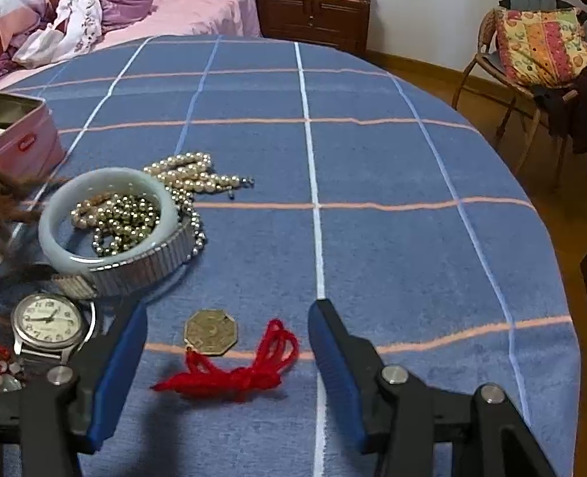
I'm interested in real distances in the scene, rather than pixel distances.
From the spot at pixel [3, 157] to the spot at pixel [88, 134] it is 0.083 meters.
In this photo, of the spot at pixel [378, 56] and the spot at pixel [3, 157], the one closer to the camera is the spot at pixel [3, 157].
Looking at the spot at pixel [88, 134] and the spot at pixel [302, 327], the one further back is the spot at pixel [88, 134].
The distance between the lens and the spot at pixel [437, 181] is 0.219 meters.
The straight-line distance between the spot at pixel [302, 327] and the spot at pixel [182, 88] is 0.243 meters.
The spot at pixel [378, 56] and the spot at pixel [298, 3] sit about 0.665 meters from each other.
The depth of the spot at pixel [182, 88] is 0.287 meters.
